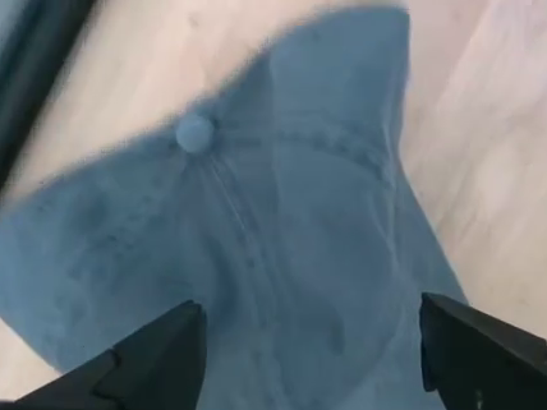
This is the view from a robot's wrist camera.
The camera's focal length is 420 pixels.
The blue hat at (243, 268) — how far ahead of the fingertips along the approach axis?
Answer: 41 mm
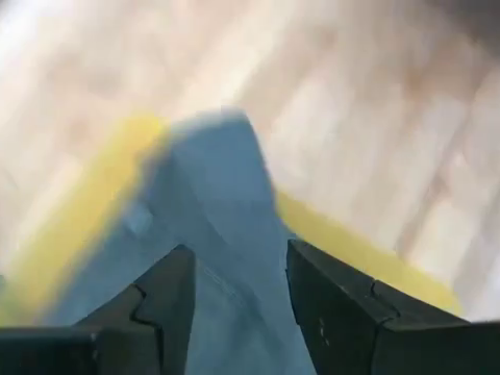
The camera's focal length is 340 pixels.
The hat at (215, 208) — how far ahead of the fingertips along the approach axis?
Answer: 151 mm
